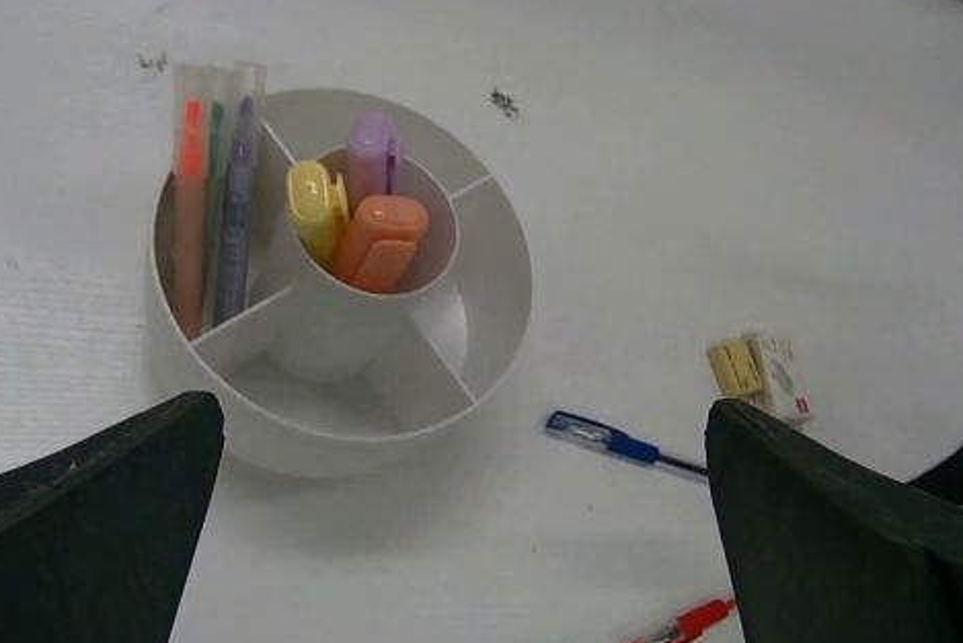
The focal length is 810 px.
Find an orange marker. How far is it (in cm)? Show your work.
Position in the image: (384, 233)
Edges: (350, 227), (413, 256)
Span in pixels = √((413 − 350)² + (256 − 227)²) = 69 px
Real span ≈ 2.2 cm
Depth = focal length × real span ÷ span in pixels = 810 × 2.2 ÷ 69 = 25.8 cm
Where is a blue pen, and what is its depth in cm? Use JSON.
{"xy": [235, 245], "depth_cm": 30.1}
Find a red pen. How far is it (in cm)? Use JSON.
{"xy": [686, 629], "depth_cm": 39.3}
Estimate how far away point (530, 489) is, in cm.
39.5
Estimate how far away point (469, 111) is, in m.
0.471
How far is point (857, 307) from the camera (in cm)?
54.3
